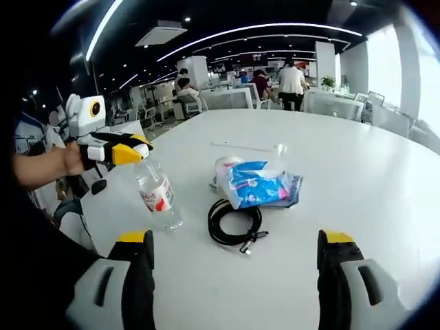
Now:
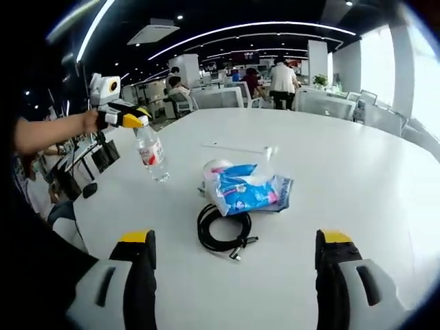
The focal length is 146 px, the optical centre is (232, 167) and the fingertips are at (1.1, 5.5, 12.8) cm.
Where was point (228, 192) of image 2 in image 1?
[240, 185]
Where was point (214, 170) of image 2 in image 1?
[227, 165]
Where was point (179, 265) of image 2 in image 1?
[189, 258]
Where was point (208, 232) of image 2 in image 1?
[219, 226]
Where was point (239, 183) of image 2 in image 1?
[251, 178]
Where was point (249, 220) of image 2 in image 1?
[259, 214]
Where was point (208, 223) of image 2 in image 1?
[219, 217]
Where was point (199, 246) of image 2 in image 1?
[209, 240]
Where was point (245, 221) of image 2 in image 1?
[256, 215]
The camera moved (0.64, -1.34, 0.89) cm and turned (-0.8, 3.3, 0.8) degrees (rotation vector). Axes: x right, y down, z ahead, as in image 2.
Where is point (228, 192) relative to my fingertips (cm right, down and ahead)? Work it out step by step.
Same point in image 1: (240, 185)
Lens distortion: small
Corrected for the turn = (240, 185) rotated by (0.8, -3.3, -0.8) degrees = (232, 183)
Shift in y = 183 − 192 = -9 px, too small to triangulate
Depth by eye ≈ 23.5 cm
Right of the camera = (x − centre x) × depth / focal length = (228 − 232) × 23.5 / 146 = -0.6 cm
Down from the camera = (y − centre y) × depth / focal length = (192 − 167) × 23.5 / 146 = 4.0 cm
From the fingertips = (right, down, depth) − fingertips = (-0.6, 4.0, 23.5) − (1.1, 5.5, 12.8) = (-1.7, -1.5, 10.7) cm
If I closed now, would that point be between the fingertips? no
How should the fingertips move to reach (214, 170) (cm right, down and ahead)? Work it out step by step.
Same point in image 1: (227, 165)
Lens distortion: small
Corrected for the turn = (227, 165) rotated by (0.8, -3.3, -0.8) degrees = (219, 163)
Shift in y = 163 − 170 = -7 px, too small to triangulate
Depth by eye ≈ 27.7 cm
Right of the camera = (x − centre x) × depth / focal length = (214 − 232) × 27.7 / 146 = -3.4 cm
Down from the camera = (y − centre y) × depth / focal length = (170 − 167) × 27.7 / 146 = 0.6 cm
From the fingertips = (right, down, depth) − fingertips = (-3.4, 0.6, 27.7) − (1.1, 5.5, 12.8) = (-4.5, -4.9, 14.9) cm
If I closed now, would that point be between the fingertips? no
